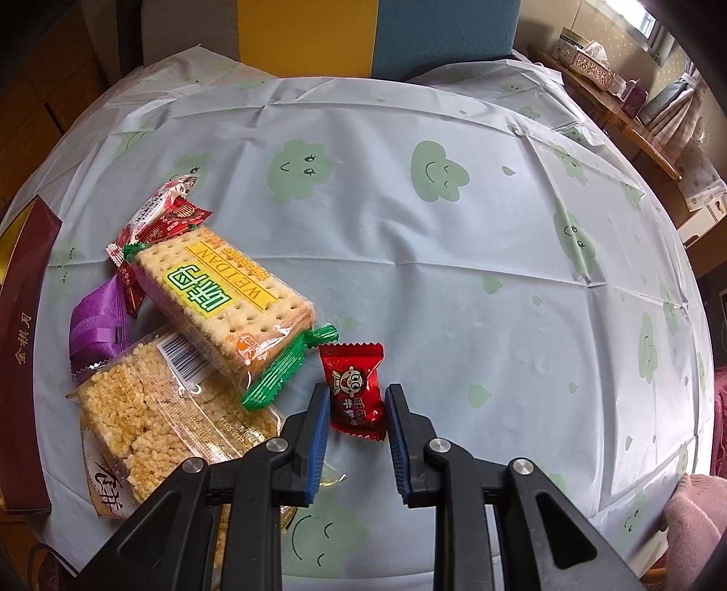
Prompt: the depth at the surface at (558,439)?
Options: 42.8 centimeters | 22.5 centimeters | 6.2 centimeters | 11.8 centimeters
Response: 11.8 centimeters

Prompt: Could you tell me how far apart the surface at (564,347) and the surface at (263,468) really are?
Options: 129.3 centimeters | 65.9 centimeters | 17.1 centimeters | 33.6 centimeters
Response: 17.1 centimeters

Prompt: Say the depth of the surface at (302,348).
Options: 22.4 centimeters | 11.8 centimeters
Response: 11.8 centimeters

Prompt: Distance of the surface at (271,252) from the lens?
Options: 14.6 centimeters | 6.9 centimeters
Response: 14.6 centimeters

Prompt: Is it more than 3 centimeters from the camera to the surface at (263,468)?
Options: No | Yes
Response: Yes

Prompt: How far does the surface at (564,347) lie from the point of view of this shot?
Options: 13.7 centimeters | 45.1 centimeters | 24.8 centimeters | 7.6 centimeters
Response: 13.7 centimeters

